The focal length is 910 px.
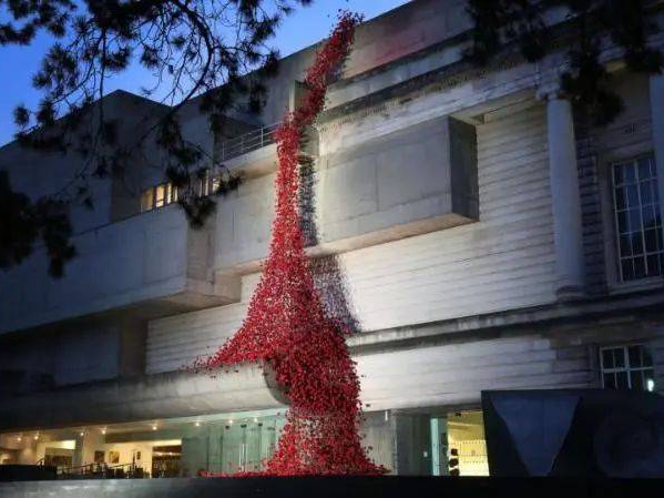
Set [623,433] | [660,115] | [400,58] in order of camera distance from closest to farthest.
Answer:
1. [623,433]
2. [660,115]
3. [400,58]

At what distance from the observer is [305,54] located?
28.7 m

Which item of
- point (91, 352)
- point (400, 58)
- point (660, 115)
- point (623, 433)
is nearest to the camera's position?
point (623, 433)

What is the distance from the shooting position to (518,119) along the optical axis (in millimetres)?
23726

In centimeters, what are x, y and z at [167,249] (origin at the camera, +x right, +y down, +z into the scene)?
(-531, 0, 2968)

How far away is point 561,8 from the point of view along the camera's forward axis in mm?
22448

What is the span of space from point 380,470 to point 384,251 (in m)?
6.03

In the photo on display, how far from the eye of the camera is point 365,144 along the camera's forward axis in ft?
83.2

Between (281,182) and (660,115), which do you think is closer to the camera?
(660,115)

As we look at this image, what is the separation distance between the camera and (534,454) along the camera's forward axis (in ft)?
37.9

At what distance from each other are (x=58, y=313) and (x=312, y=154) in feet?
41.0

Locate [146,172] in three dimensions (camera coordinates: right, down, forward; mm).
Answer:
(-6719, -2776, 33262)

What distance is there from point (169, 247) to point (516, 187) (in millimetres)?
11945

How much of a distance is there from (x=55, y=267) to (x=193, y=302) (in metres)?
17.0

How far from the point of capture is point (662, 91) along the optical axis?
2034cm

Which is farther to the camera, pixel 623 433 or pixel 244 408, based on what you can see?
pixel 244 408

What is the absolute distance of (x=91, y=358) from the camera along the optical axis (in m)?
33.6

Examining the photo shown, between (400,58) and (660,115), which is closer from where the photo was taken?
(660,115)

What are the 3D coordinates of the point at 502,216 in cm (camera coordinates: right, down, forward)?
(436, -82, 2326)

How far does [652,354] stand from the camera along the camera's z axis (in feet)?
64.9

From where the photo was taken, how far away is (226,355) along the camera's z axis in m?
27.4

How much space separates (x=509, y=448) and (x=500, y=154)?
13.2 m

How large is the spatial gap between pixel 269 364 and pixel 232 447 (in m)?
4.74
